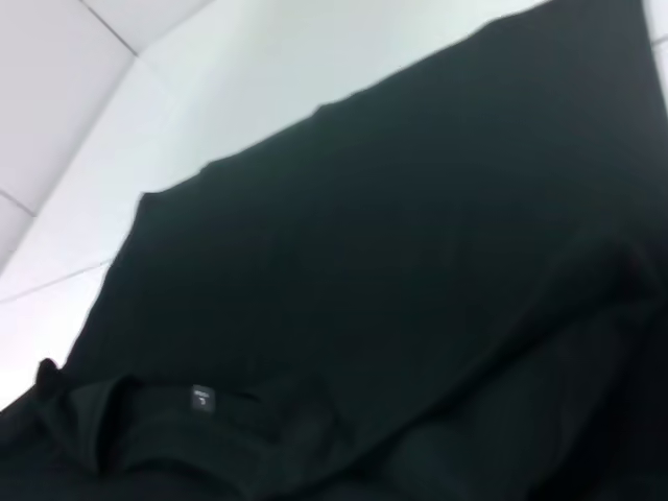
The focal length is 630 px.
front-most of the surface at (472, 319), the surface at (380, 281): surface at (472, 319)
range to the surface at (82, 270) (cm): 71.6
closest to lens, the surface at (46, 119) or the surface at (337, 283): surface at (337, 283)
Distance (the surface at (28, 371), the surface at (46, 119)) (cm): 54.3
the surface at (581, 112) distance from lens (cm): 35.9
